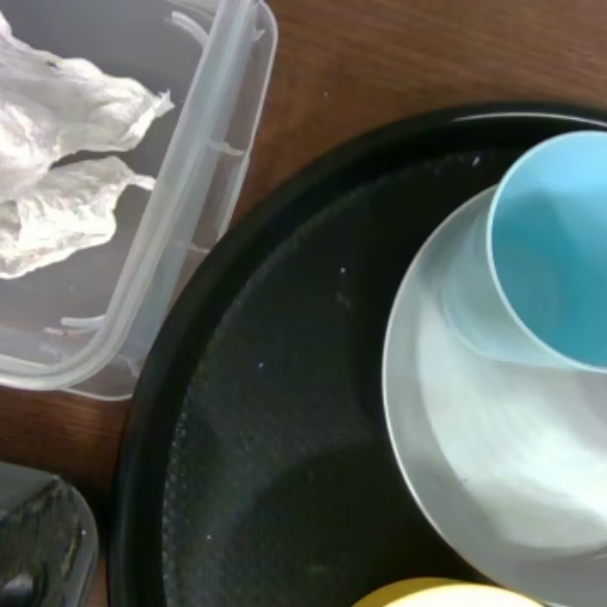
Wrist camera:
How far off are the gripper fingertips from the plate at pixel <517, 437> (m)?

It measures 0.171 meters.

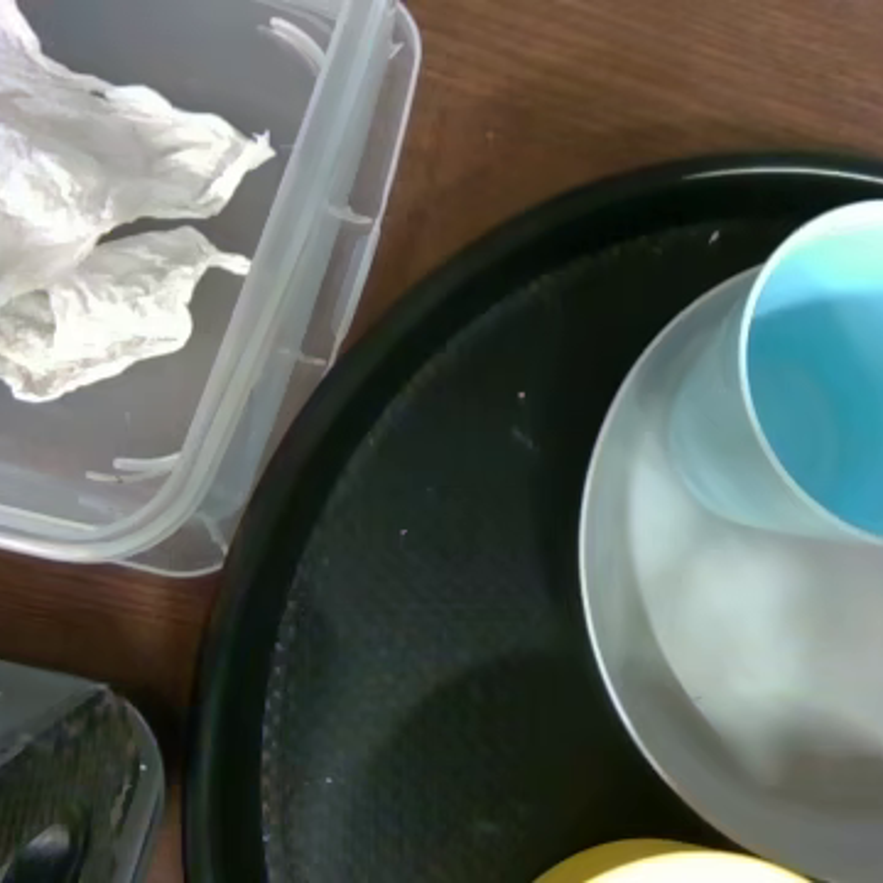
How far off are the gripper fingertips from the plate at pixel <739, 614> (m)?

It measures 0.166 meters.

